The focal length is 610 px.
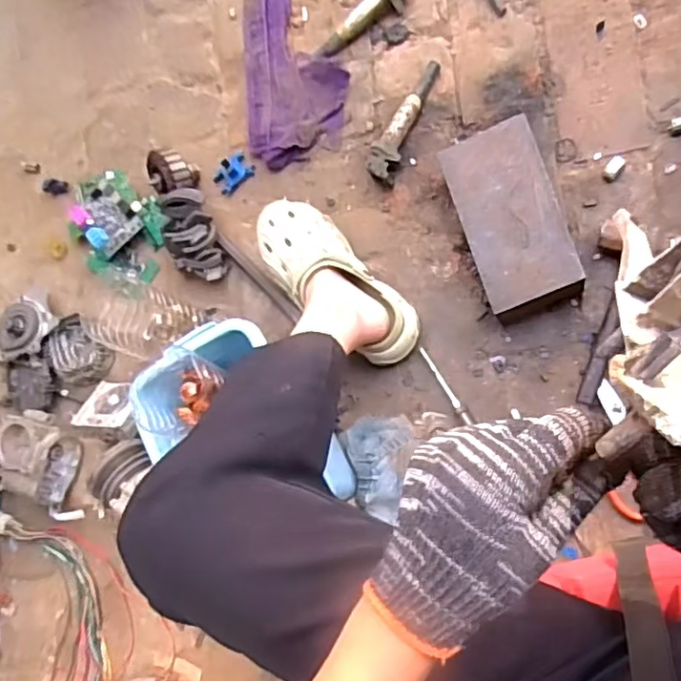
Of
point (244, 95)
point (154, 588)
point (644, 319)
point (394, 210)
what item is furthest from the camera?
point (244, 95)

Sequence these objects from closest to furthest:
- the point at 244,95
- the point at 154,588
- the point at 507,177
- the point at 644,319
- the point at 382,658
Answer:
the point at 644,319 → the point at 382,658 → the point at 154,588 → the point at 507,177 → the point at 244,95

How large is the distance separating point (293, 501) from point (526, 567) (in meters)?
0.27

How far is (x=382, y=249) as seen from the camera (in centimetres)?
89.0

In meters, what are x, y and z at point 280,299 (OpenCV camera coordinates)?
(-0.079, -0.050, 0.924)

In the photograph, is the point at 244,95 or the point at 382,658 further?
the point at 244,95

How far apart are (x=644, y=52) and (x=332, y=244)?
460 millimetres

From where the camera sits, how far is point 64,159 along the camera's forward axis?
1098 millimetres

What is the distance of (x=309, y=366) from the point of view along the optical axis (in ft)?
2.16

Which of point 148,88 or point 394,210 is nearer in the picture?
point 394,210

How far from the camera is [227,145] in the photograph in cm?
100.9

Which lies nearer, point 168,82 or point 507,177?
point 507,177

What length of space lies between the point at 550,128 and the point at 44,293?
0.80 m

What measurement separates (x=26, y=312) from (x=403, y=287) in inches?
22.92

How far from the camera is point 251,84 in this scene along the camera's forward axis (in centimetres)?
99.9

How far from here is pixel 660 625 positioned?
39.7 cm

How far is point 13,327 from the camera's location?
3.359ft

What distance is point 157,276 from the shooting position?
996 millimetres

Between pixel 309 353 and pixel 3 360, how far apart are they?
2.022 feet

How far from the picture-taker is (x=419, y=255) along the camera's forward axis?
86.8cm

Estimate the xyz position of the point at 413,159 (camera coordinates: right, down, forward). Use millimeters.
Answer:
(108, -241, 892)

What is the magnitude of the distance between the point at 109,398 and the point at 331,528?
1.899ft

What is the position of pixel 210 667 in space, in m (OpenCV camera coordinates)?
(-0.197, 0.497, 0.889)
